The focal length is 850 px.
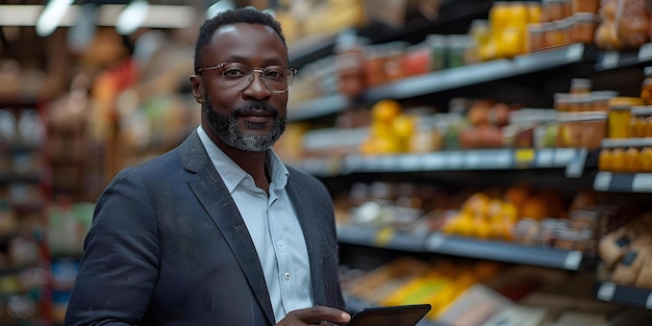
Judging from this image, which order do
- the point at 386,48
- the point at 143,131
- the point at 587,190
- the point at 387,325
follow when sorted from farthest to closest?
the point at 143,131
the point at 386,48
the point at 587,190
the point at 387,325

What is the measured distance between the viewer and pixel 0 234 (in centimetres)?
840

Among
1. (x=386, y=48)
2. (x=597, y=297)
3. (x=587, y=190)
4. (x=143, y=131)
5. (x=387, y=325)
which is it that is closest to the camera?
(x=387, y=325)

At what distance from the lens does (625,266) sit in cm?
274

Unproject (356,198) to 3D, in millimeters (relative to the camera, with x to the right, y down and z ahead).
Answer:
(189, 218, 5254)

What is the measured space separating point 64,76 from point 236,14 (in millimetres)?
8459

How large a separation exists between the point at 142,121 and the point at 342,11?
16.1 ft

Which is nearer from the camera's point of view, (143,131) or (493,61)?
(493,61)

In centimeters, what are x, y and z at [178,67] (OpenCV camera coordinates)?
(-139, -90, 804)

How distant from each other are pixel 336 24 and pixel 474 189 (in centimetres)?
135

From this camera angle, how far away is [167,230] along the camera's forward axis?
1.91m

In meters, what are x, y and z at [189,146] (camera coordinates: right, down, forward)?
(-0.34, -0.04, 2.09)

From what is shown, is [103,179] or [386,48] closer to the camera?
[386,48]

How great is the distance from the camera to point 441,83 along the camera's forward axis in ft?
13.2

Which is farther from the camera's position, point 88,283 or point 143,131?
point 143,131

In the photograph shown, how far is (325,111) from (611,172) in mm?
2791

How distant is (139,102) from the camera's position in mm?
9719

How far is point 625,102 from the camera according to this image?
2818 millimetres

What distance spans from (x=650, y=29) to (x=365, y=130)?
232cm

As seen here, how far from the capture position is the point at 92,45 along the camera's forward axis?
10250mm

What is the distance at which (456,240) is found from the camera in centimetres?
379

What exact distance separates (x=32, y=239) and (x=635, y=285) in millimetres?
7096

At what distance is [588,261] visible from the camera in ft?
9.69
